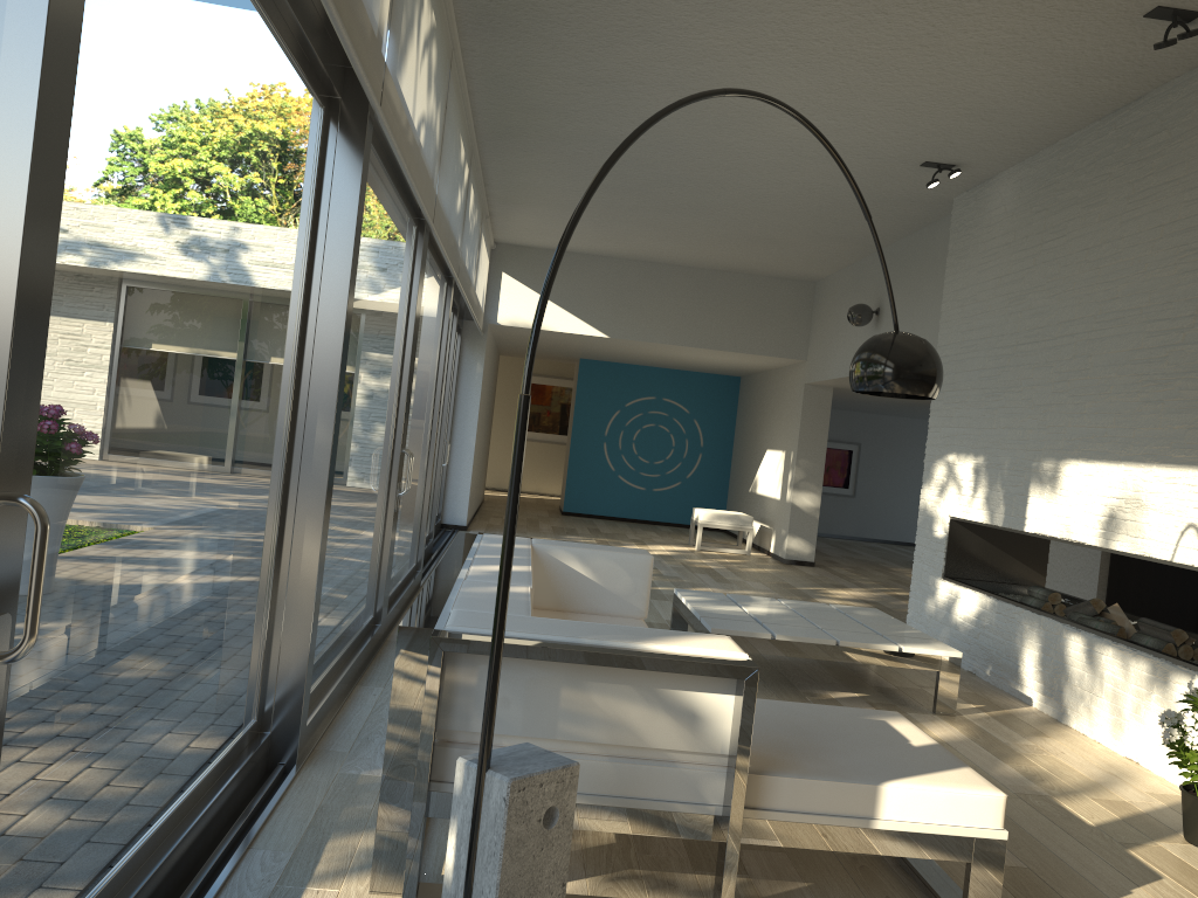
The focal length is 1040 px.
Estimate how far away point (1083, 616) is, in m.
5.37
